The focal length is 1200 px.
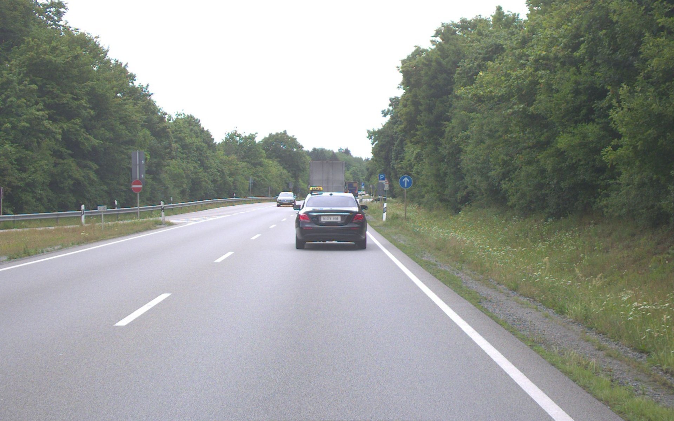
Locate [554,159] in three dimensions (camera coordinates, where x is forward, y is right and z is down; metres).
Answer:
(31.13, 5.69, -1.21)

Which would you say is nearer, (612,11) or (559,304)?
(559,304)

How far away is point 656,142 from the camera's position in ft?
72.3

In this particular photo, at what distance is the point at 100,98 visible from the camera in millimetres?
76076

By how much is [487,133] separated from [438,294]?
28861 millimetres

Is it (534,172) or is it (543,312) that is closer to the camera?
(543,312)

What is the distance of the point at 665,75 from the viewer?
2207 cm

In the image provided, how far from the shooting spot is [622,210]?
26820 mm

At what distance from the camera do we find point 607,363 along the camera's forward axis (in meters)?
11.0

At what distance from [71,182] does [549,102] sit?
148ft

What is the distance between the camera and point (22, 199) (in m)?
67.6

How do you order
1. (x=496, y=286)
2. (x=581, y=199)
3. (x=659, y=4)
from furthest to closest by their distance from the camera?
(x=581, y=199)
(x=659, y=4)
(x=496, y=286)

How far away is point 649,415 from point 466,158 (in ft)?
162

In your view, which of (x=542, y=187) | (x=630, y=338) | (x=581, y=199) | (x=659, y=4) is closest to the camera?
(x=630, y=338)

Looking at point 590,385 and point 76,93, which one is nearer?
point 590,385

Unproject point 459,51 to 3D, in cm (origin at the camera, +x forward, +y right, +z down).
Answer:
(6161, 639, -790)

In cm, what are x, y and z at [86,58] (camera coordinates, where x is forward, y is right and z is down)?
(7448, -1536, -909)

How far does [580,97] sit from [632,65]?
5.32 m

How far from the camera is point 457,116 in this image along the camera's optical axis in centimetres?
5981

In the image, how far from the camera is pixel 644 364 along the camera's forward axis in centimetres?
1090

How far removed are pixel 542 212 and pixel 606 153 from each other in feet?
35.9

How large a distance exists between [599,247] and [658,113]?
6391 millimetres

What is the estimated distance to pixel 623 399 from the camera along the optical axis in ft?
28.9
